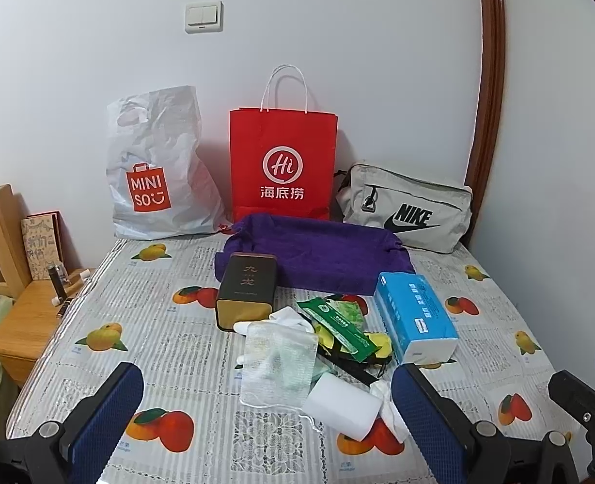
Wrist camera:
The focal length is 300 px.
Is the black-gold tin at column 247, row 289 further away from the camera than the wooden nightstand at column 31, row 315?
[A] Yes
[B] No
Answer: [B] No
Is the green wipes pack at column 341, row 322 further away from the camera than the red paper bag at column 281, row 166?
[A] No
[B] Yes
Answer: [A] No
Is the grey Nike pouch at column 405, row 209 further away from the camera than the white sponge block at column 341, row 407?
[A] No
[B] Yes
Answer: [B] Yes
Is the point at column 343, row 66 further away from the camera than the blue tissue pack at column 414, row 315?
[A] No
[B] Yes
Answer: [B] Yes
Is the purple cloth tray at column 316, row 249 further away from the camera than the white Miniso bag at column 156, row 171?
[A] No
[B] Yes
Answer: [B] Yes
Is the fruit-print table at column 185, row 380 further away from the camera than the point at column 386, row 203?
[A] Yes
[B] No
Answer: [B] No
